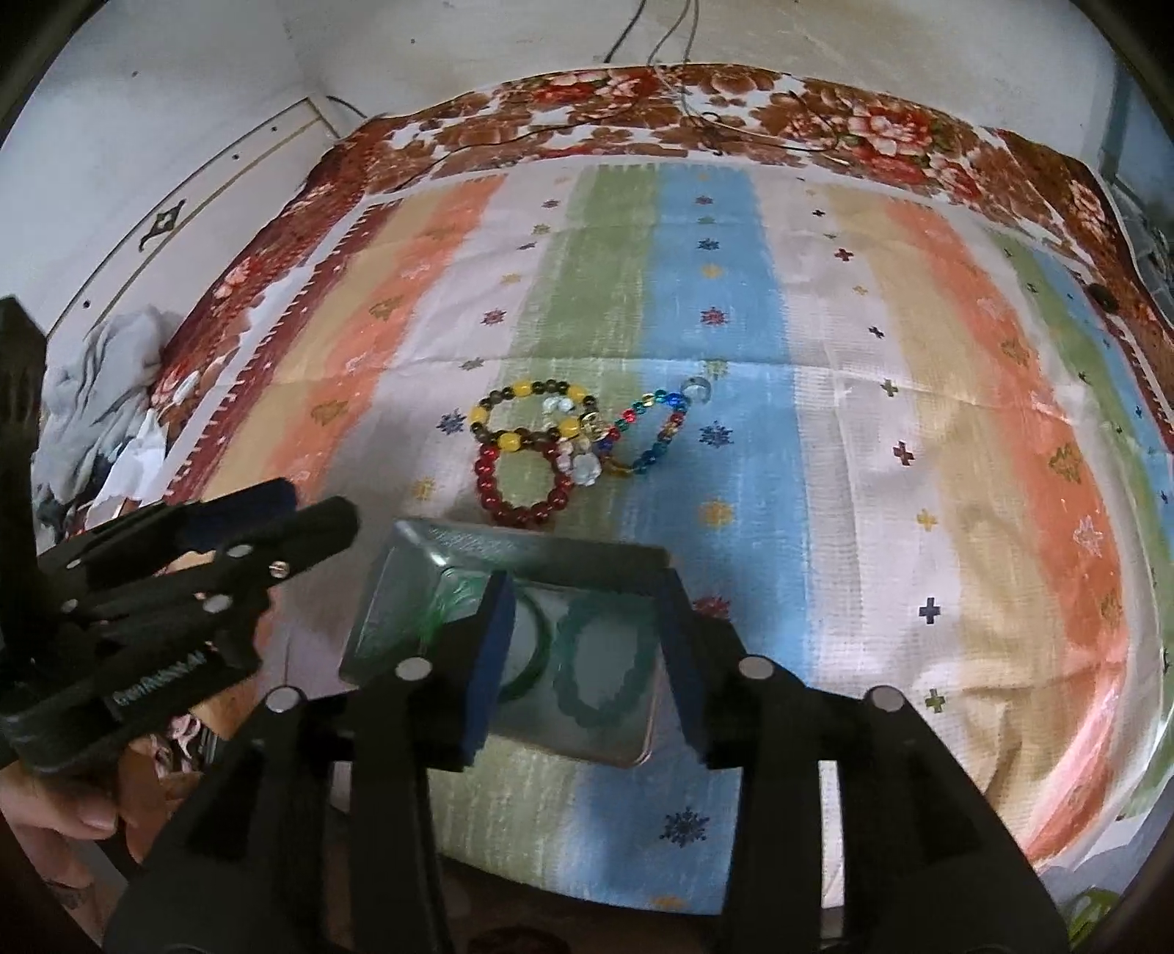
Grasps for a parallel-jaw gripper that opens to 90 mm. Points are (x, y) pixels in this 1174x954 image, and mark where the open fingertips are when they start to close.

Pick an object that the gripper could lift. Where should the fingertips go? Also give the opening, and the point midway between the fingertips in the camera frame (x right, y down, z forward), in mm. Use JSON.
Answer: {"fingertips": [[585, 789], [682, 669]], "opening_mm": 70, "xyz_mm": [20, 110, 172]}

